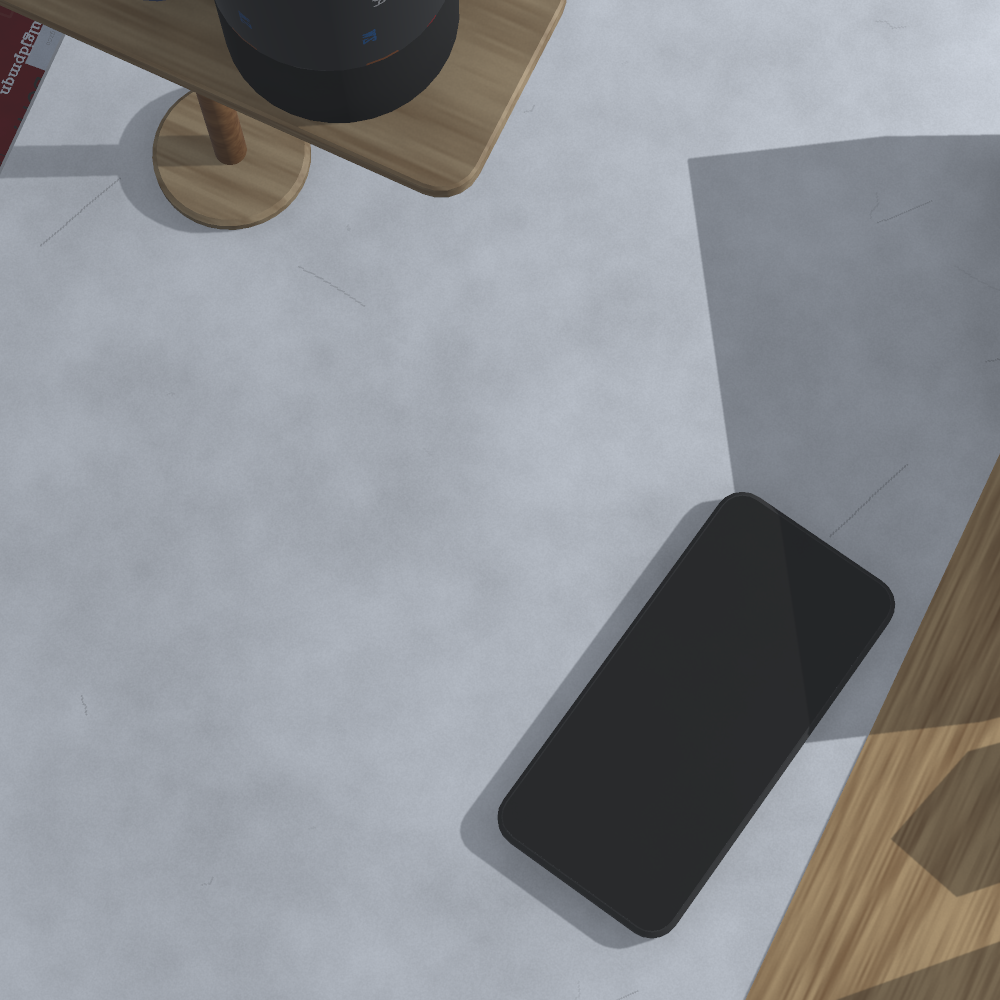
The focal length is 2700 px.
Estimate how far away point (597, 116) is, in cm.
106.3
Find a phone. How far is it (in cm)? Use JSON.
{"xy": [695, 714], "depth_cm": 99.1}
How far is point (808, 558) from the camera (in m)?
1.006
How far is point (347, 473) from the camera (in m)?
1.026
